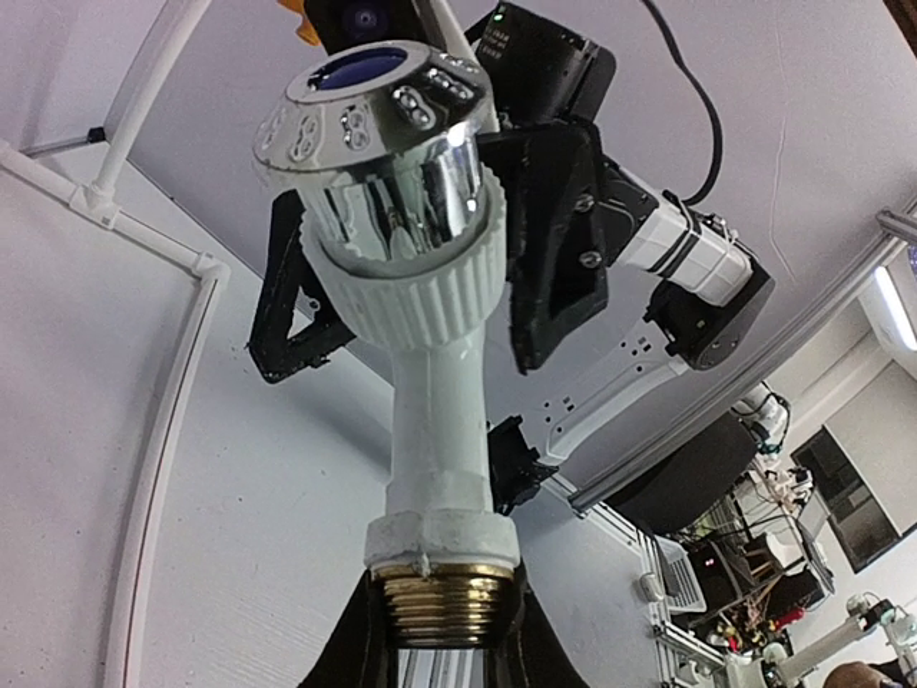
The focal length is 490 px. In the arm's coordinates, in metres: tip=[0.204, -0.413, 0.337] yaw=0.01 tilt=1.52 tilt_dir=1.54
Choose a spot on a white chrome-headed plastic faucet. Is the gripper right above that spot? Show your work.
White chrome-headed plastic faucet: pixel (429, 417)
Where the gripper would land: below the picture
Gap right in the picture ≈ -0.023 m
Gap up in the picture ≈ 0.018 m
Picture right, in the arm's axes = (cos(yaw), sin(yaw)) = (cos(0.01), sin(0.01)) = (1.000, 0.010)
Picture up, in the arm's axes = (-sin(yaw), cos(yaw)) = (-0.010, 1.000)
Move = gap right × picture right + gap up × picture up = -0.023 × (1.000, 0.010) + 0.018 × (-0.010, 1.000) = (-0.023, 0.018) m
Target = tip + move = (0.204, -0.413) + (-0.023, 0.018) = (0.181, -0.395) m
Length of the move = √((-0.023)² + 0.018²) = 0.029 m
Lined up (within 0.02 m)? 0.029 ≥ 0.02, so no
